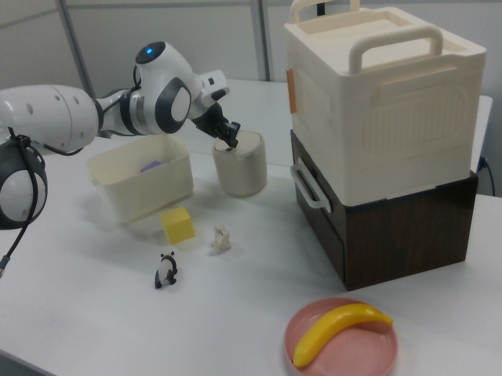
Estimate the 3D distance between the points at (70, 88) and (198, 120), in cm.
36.2
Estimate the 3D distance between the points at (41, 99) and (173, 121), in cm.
29.0
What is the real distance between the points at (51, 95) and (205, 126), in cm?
43.2
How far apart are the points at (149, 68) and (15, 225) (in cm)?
42.7
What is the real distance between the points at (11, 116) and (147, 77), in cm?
32.3
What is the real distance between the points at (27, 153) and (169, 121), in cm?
33.4
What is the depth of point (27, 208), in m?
0.61
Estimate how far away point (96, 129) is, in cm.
77.4
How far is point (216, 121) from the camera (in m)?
1.09
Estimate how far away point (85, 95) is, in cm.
76.0
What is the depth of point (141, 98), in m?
0.93
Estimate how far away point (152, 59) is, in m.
0.92
